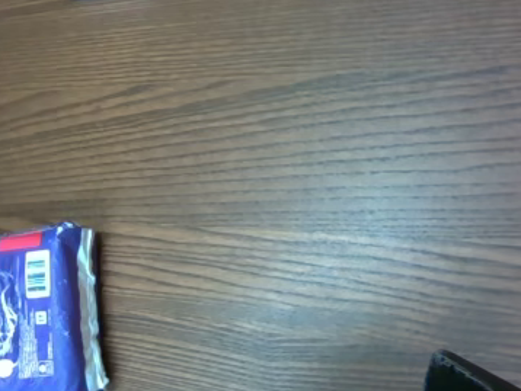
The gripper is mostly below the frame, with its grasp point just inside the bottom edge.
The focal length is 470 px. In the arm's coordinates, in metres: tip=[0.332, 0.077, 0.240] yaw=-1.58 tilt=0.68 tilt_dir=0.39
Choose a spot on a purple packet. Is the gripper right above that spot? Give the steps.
Purple packet: at (16, 319)
Going straight down, the gripper lands at: (300, 318)
Offset right in the image ≈ -0.191 m
Offset up in the image ≈ -0.004 m
Image right, in the arm's axes = (cos(yaw), sin(yaw)) = (cos(-1.58), sin(-1.58)) = (-0.009, -1.000)
Image up, in the arm's axes = (-sin(yaw), cos(yaw)) = (1.000, -0.009)
Move = offset right * image right + offset up * image up = -0.191 * (-0.009, -1.000) + (-0.004) * (1.000, -0.009) = (-0.002, 0.191) m
Goal = tip + move = (0.332, 0.077) + (-0.002, 0.191) = (0.330, 0.268) m
Distance to move = sqrt((-0.002)^2 + 0.191^2) = 0.191 m
Lined up (within 0.02 m)? 0.191 >= 0.02, so no
